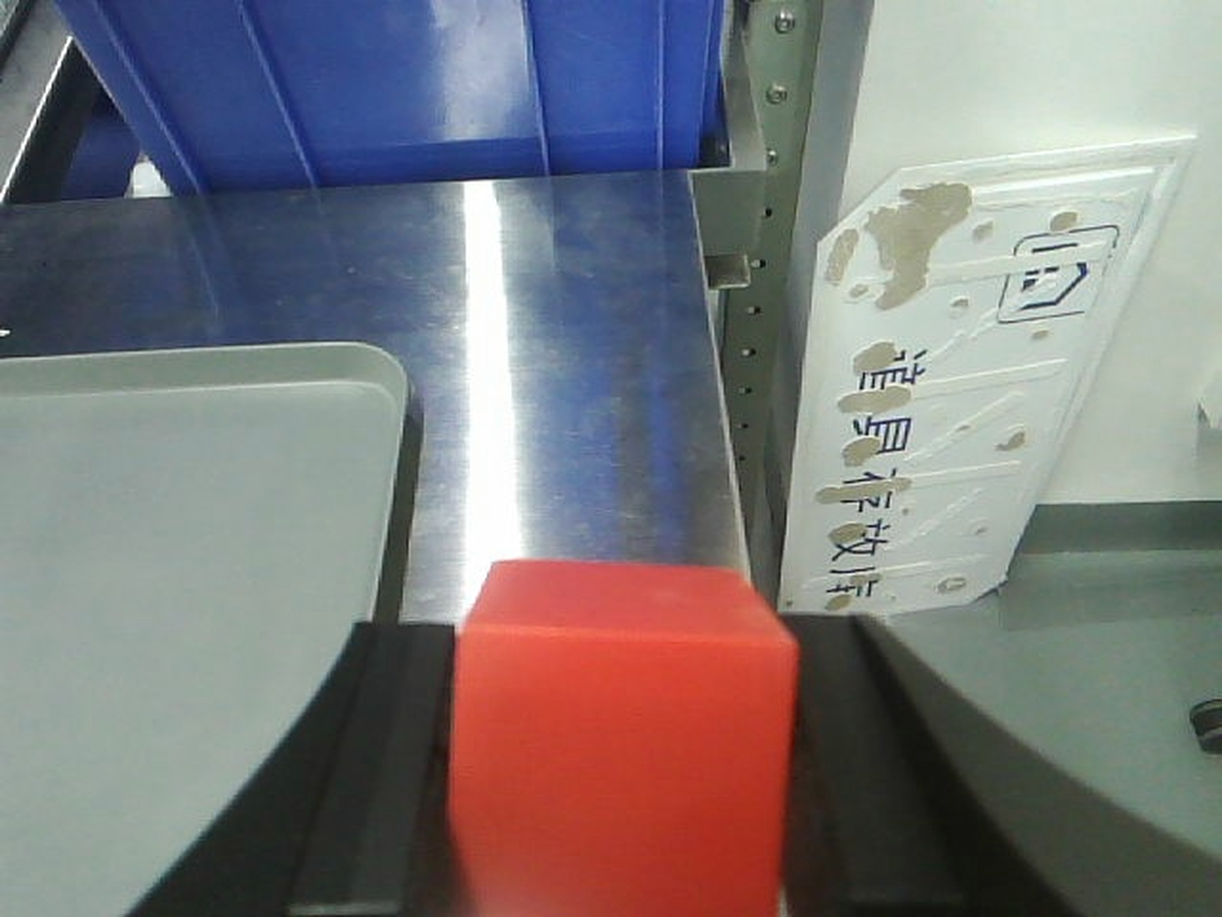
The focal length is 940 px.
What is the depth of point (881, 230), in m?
0.81
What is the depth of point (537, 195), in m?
0.52
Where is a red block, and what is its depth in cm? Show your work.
Position in the image: (625, 688)
Edges: (454, 736), (790, 749)
Size in the image = sqrt((790 - 454)**2 + (749 - 736)**2) = 336 px
Physical size ~ 3.1 cm
Depth = focal length * physical size / size in the image = 940 * 3.1 / 336 = 8.7 cm
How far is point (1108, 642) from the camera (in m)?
1.21
